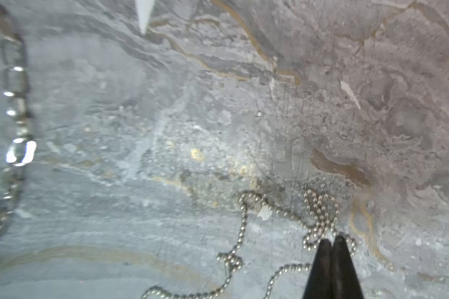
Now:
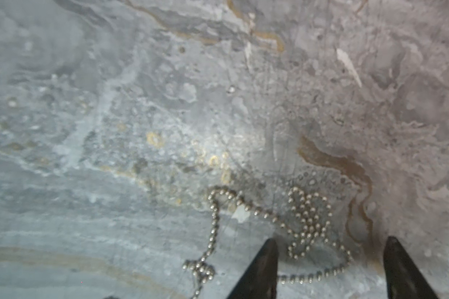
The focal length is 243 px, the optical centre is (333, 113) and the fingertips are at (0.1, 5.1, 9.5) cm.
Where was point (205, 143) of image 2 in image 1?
[237, 156]
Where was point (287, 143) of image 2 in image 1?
[302, 154]
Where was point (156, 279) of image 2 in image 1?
[193, 270]
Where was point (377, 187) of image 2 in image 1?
[375, 188]
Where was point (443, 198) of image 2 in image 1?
[428, 196]
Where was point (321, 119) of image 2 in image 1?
[329, 135]
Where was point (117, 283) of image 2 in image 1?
[161, 274]
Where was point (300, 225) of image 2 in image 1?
[313, 221]
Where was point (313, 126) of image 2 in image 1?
[323, 140]
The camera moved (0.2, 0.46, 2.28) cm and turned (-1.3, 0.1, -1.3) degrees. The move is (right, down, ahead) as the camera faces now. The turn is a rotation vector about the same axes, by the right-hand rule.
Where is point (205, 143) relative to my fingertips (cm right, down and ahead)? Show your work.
Same point in image 1: (237, 156)
Lens distortion: small
Corrected for the turn = (237, 156) rotated by (1.3, -0.1, 1.3) degrees = (236, 148)
Disparity in x = 236 − 205 = 31 px
Pixels from centre = 236 − 333 = -97 px
Depth = (focal length × move right − pixels from centre × move ahead) ÷ disparity = (243 × 0.2 − (-97) × 2.28) ÷ 31 = (48.6 − (-221.16)) ÷ 31 = 269.76 ÷ 31 = 8.7 cm
Right of the camera = (x − centre x) × depth ÷ focal length = (205 − 333) × 8.7 ÷ 243 = -4.6 cm
Down from the camera = (y − centre y) × depth ÷ focal length = (143 − 113) × 8.7 ÷ 243 = 1.1 cm
Offset = (right, down, depth) − fingertips = (-4.6, 1.1, 8.7) − (0.1, 5.1, 9.5) = (-4.7, -4.0, -0.8) cm
Between the fingers? no
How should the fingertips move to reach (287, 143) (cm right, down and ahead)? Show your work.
Same point in image 1: (302, 154)
Lens distortion: small
Corrected for the turn = (302, 154) rotated by (1.3, -0.1, 1.3) degrees = (301, 148)
Disparity in x = 301 − 287 = 14 px
Pixels from centre = 301 − 333 = -32 px
Depth = (focal length × move right − pixels from centre × move ahead) ÷ disparity = (243 × 0.2 − (-32) × 2.28) ÷ 14 = (48.6 − (-72.96)) ÷ 14 = 121.56 ÷ 14 = 8.7 cm
Right of the camera = (x − centre x) × depth ÷ focal length = (287 − 333) × 8.7 ÷ 243 = -1.6 cm
Down from the camera = (y − centre y) × depth ÷ focal length = (143 − 113) × 8.7 ÷ 243 = 1.1 cm
Offset = (right, down, depth) − fingertips = (-1.6, 1.1, 8.7) − (0.1, 5.1, 9.5) = (-1.7, -4.0, -0.8) cm
Between the fingers? no
